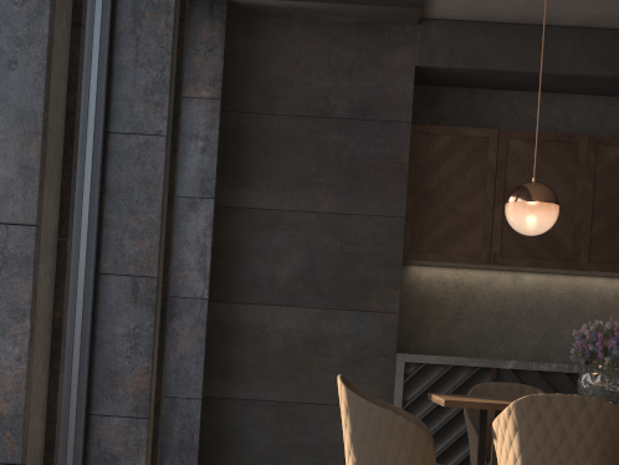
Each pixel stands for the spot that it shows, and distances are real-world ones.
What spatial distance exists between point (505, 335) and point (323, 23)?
2.34m

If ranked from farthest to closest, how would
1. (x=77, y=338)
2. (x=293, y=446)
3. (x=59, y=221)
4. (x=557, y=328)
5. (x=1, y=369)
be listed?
(x=557, y=328) → (x=293, y=446) → (x=77, y=338) → (x=59, y=221) → (x=1, y=369)

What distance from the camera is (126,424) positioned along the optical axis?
4.60m

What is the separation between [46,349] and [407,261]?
4.38 meters

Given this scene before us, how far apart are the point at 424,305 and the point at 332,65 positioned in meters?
1.68

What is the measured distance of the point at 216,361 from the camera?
6.85m

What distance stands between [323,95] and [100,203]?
2652mm

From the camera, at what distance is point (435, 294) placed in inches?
290

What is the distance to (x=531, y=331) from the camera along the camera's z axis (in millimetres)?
7318

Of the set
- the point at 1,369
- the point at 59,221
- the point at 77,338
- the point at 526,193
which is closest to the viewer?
the point at 1,369

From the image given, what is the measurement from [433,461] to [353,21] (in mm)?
3369

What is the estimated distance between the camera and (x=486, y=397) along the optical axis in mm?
5147

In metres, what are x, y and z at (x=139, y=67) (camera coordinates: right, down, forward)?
(-0.72, -0.69, 4.76)

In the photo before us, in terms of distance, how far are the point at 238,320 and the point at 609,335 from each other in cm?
271

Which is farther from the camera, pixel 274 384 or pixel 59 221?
pixel 274 384

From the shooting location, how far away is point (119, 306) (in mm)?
4654

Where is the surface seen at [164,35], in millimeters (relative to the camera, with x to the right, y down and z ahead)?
(-614, -827, 4773)

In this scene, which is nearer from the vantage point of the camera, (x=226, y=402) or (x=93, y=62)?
(x=93, y=62)

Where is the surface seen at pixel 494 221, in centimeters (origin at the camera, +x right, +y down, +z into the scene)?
(117, -6, 705)

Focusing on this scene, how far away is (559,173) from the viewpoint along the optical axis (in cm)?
708

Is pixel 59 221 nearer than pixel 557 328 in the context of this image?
Yes

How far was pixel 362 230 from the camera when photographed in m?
6.93

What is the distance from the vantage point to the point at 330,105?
701 cm
